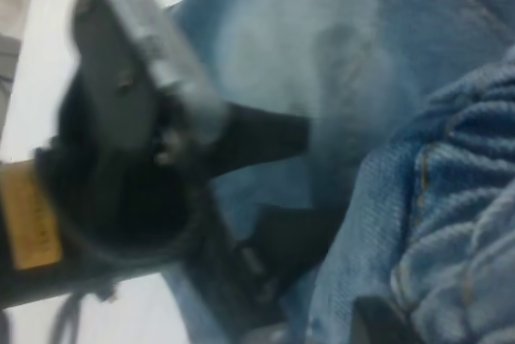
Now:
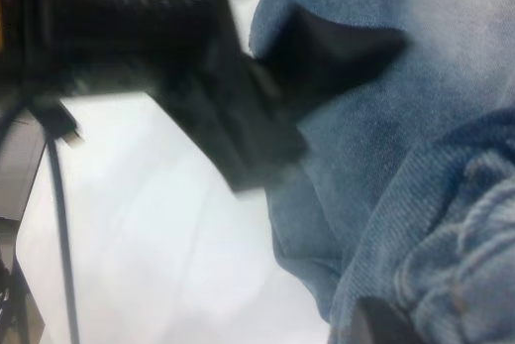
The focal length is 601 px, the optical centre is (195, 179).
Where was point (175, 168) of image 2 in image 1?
hidden
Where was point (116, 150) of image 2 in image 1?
hidden
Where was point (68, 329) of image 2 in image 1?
out of view
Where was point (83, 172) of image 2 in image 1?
hidden
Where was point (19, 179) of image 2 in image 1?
out of view
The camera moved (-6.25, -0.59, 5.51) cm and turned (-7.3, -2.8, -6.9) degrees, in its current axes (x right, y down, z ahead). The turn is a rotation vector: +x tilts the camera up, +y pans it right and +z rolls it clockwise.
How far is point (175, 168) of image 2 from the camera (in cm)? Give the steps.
Match in image 1: hidden, so can't triangulate
Depth by eye ≈ 54.4 cm
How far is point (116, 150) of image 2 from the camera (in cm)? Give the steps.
Match in image 1: hidden, so can't triangulate
Depth by eye ≈ 65.0 cm
